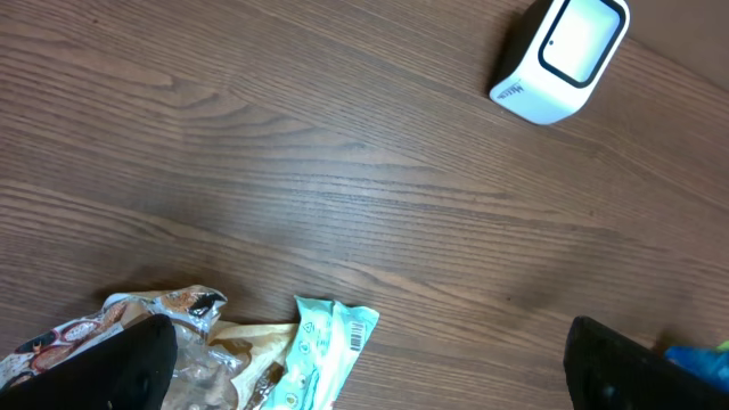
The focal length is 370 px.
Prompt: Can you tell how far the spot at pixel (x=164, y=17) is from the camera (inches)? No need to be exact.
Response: 13

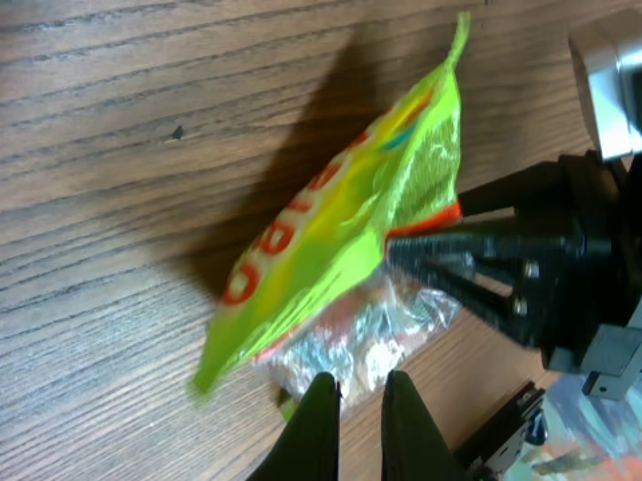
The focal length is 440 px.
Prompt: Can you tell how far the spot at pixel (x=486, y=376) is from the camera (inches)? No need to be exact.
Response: 16

